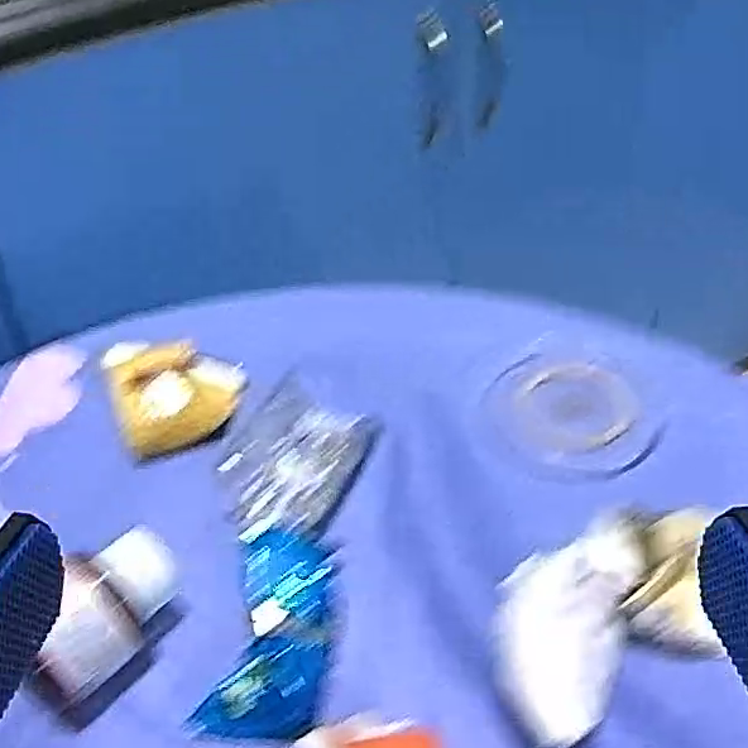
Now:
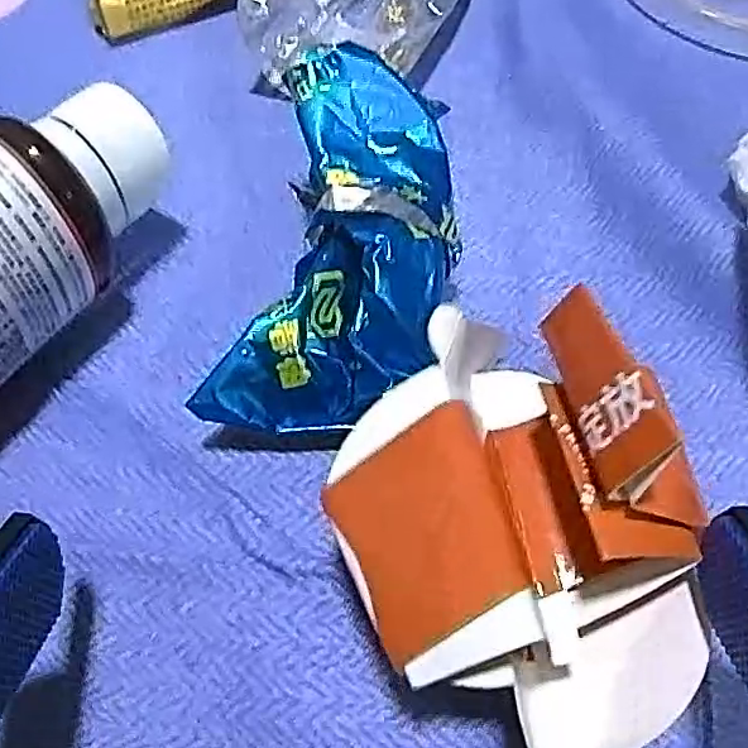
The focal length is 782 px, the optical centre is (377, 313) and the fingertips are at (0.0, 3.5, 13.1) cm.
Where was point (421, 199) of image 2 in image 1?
[307, 626]
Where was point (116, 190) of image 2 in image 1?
[145, 599]
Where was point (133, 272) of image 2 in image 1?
[158, 634]
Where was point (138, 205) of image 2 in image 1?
[160, 601]
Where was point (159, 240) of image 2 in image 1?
[173, 617]
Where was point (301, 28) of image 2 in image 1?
[258, 474]
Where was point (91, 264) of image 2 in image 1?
[134, 638]
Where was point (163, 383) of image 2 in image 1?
[174, 702]
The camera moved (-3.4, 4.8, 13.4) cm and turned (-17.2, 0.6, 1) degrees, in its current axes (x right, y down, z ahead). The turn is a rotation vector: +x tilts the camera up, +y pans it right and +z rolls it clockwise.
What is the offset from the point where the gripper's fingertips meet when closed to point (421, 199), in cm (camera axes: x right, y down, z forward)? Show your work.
Match in image 1: (307, 626)
Lens distortion: too large to triangulate
Estimated depth ~ 14.0 cm
Right of the camera = (x - centre x) * depth / focal length = (421 - 377) * 14.0 / 782 = 0.8 cm
Down from the camera = (y - centre y) * depth / focal length = (199 - 313) * 14.0 / 782 = -2.0 cm
From the fingertips = (right, down, depth) - fingertips = (0.8, -2.0, 14.0) - (0.0, 3.5, 13.1) = (0.8, -5.5, 0.9) cm
Would the fingertips close on that exact spot? no
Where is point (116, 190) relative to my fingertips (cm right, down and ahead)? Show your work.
Match in image 1: (145, 599)
Lens distortion: too large to triangulate
Estimated depth ~ 14.7 cm
Right of the camera ~ -5.1 cm
Down from the camera ~ -2.4 cm
From the fingertips = (right, down, depth) - fingertips = (-5.1, -2.4, 14.7) - (0.0, 3.5, 13.1) = (-5.1, -5.9, 1.6) cm
Would the fingertips close on that exact spot? no
